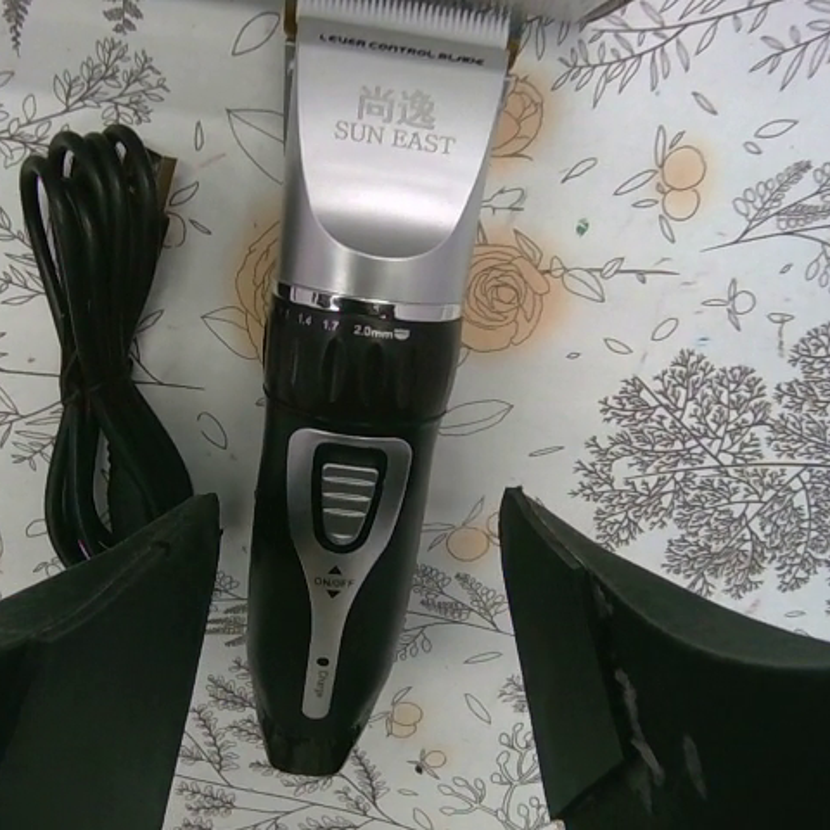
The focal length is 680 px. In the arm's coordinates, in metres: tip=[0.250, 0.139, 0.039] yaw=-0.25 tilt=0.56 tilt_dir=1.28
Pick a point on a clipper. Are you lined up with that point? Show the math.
Clipper: at (396, 82)
Going straight down, the gripper lands at: (359, 509)
Gap right in the image ≈ 0.007 m
Gap up in the image ≈ 0.085 m
Image right, in the arm's axes = (cos(yaw), sin(yaw)) = (cos(-0.25), sin(-0.25)) = (0.969, -0.247)
Image up, in the arm's axes = (-sin(yaw), cos(yaw)) = (0.247, 0.969)
Move = gap right × image right + gap up × image up = 0.007 × (0.969, -0.247) + 0.085 × (0.247, 0.969) = (0.028, 0.081) m
Goal = tip + move = (0.250, 0.139) + (0.028, 0.081) = (0.278, 0.220) m
Length of the move = √(0.028² + 0.081²) = 0.086 m
Lined up (within 0.02 m)? 0.086 ≥ 0.02, so no
